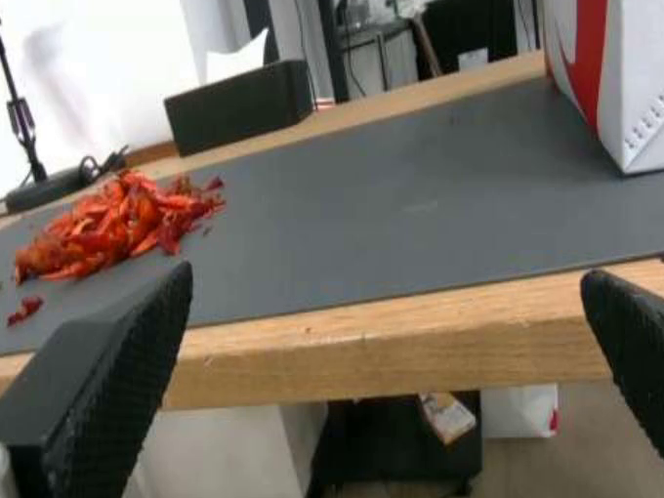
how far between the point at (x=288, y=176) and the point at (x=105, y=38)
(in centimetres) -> approx 65.6 centimetres
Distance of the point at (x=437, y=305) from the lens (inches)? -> The depth is 7.5 inches.
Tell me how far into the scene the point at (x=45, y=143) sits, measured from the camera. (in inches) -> I'd estimate 40.7 inches.
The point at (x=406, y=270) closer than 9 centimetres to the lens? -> no
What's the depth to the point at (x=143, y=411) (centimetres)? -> 9.4 centimetres.
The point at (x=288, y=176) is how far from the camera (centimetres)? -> It's about 46.2 centimetres away.
